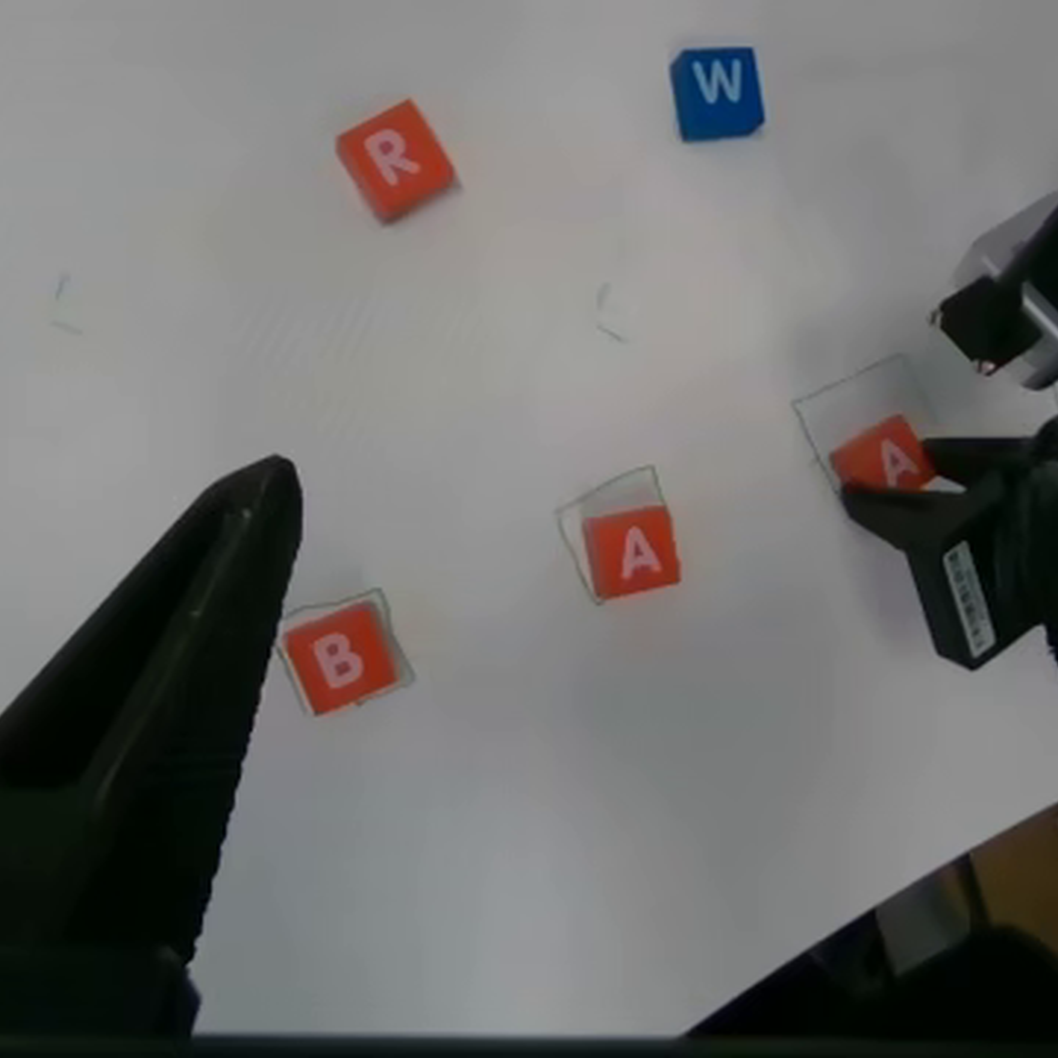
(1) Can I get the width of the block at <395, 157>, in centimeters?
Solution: 3.1
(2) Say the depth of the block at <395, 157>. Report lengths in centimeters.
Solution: 32.2
